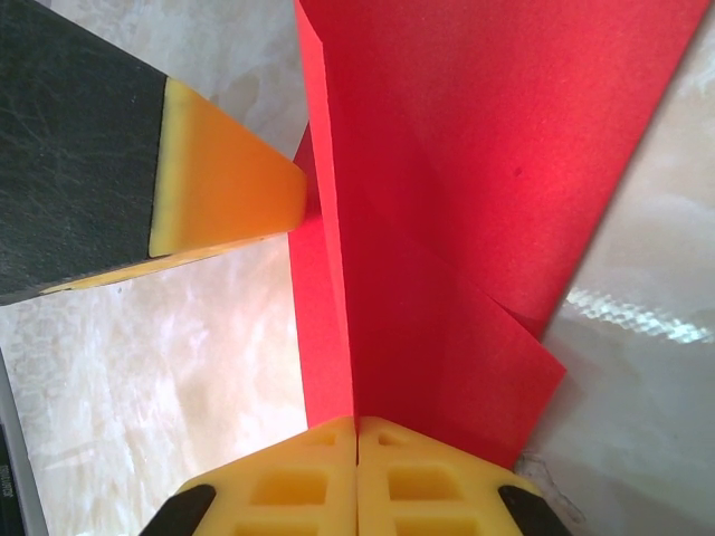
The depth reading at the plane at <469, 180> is 3.7 inches.
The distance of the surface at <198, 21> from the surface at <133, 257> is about 6.9 inches.
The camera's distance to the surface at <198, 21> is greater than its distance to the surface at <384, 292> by 4.1 inches.
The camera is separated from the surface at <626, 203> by 2.9 inches.
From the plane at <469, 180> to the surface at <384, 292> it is 1.2 inches.
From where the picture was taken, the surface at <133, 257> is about 3.1 inches away.
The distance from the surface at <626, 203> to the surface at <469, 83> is 1.7 inches.
